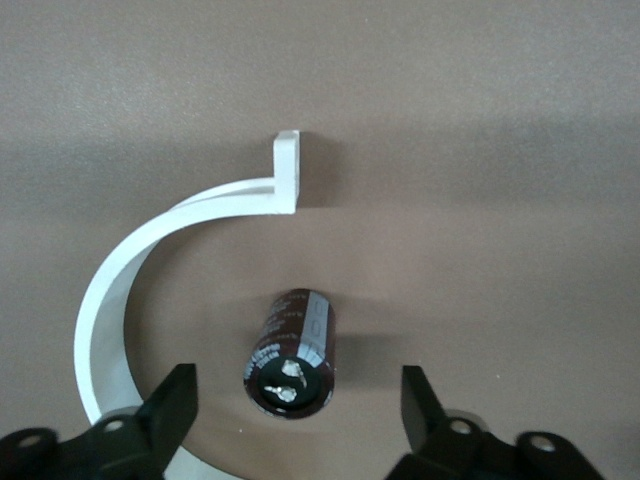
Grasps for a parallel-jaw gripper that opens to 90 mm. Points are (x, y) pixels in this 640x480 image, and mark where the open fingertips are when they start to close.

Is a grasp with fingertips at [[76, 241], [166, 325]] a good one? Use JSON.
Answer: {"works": true}

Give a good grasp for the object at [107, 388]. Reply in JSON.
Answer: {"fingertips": [[112, 219], [180, 270]]}

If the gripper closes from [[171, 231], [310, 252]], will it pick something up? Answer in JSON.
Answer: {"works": false, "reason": "misses"}

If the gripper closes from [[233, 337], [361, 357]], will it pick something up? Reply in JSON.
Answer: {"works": true}

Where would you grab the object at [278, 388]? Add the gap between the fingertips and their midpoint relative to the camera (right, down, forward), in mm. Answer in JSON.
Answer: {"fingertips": [[233, 323], [364, 351]], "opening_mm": 53, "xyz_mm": [-10, 37, 153]}

